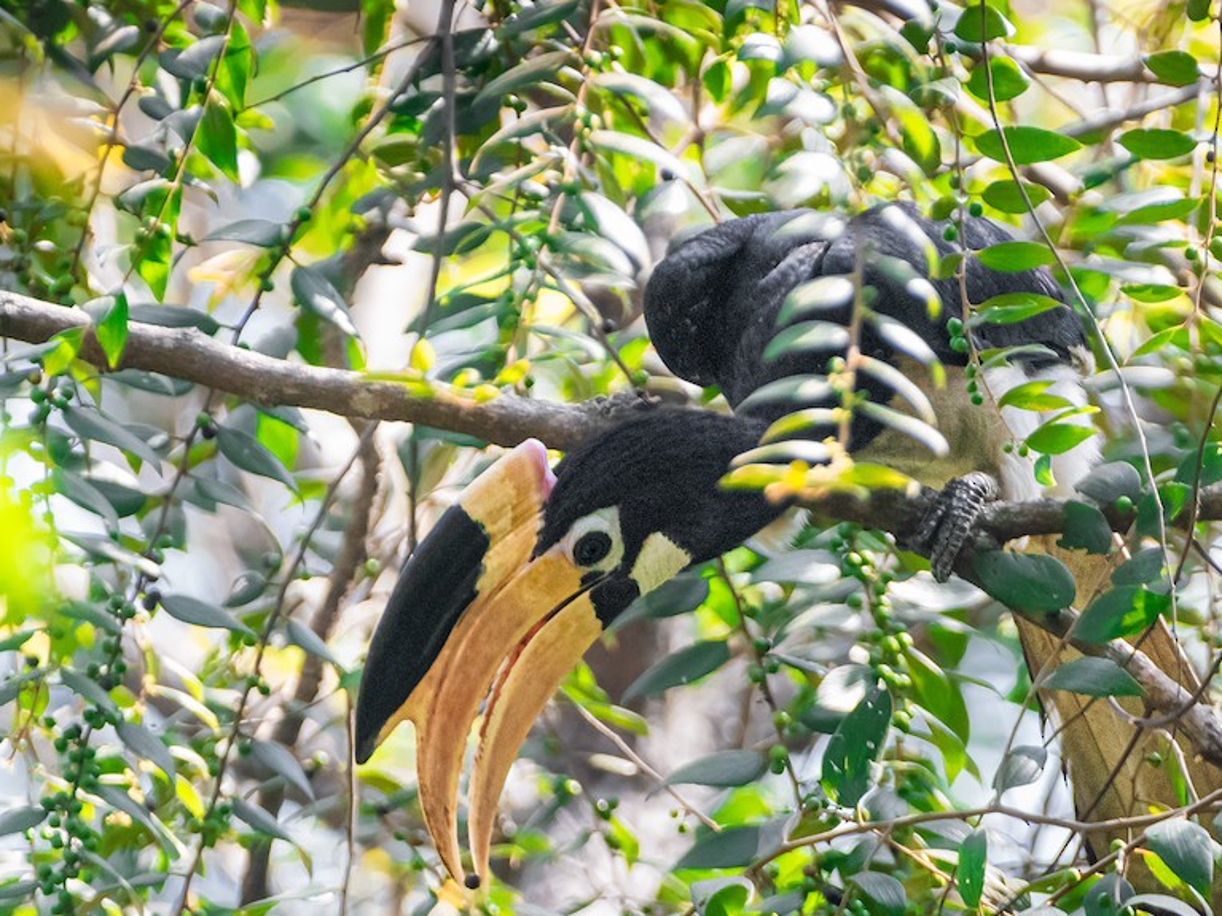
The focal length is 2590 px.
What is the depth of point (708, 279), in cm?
214.5
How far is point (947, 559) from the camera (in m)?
1.85
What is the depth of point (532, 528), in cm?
187.8
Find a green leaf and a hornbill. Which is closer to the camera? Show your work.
Green leaf: pixel (856, 747), depth ≈ 154.5 cm
Hornbill: pixel (677, 510), depth ≈ 193.1 cm
Comparison: 154.5 < 193.1
Closer: green leaf
